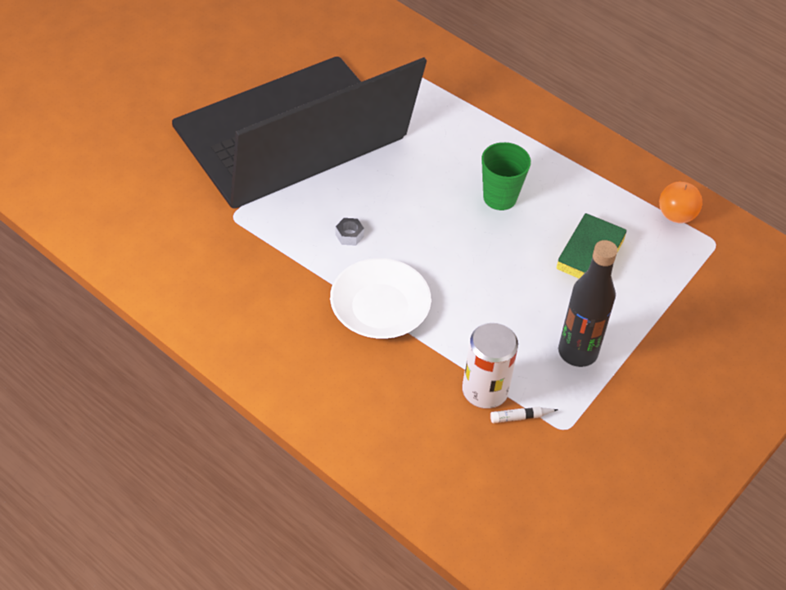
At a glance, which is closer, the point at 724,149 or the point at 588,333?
the point at 588,333

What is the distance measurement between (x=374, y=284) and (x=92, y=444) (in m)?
1.114

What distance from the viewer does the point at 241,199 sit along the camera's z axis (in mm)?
2022

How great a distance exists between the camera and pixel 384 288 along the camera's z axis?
1951mm

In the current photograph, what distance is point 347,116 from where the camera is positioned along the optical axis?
78.11 inches

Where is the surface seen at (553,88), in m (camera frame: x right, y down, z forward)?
(0.441, -0.566, 3.565)

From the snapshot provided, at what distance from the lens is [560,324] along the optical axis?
193.1 cm

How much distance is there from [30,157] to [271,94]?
1.331 ft

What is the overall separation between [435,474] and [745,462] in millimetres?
432

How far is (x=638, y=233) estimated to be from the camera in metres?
2.046

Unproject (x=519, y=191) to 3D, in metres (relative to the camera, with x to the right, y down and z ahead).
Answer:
(0.198, -0.162, 2.039)

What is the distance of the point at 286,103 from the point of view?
7.121 ft

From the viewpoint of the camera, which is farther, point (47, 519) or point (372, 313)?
point (47, 519)

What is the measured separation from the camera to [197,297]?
1.930 metres

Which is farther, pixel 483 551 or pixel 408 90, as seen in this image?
pixel 408 90

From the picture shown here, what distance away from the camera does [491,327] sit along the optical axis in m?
1.769

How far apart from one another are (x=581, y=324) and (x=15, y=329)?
5.368 feet

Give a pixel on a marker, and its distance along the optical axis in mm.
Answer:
[520,414], 1814 mm

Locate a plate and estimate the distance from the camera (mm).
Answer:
(381,297), 1940 mm
